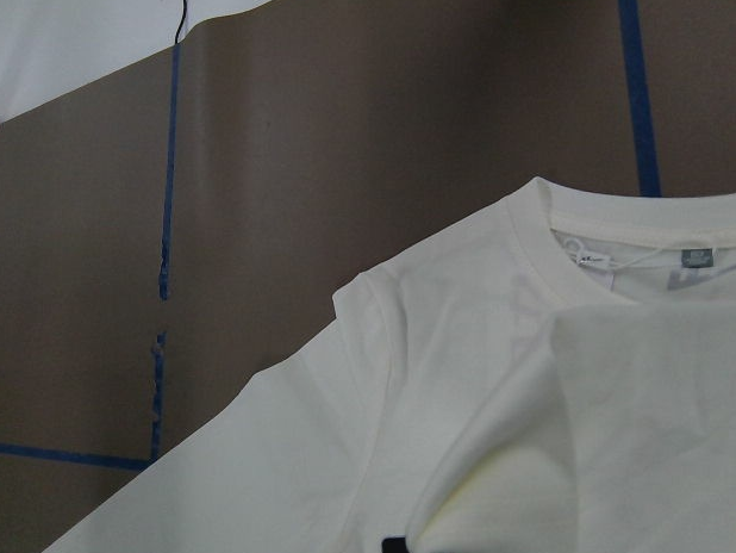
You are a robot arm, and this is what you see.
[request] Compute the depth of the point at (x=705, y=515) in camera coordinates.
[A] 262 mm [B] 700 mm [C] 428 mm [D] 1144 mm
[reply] [A]
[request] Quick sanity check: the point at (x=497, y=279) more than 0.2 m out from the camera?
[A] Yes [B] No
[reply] [A]
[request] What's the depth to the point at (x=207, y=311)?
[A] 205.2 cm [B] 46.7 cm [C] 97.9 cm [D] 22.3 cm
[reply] [B]
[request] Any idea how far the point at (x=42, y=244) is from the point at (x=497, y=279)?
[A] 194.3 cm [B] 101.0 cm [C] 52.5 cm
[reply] [C]
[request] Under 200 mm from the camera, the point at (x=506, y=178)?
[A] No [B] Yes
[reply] [A]
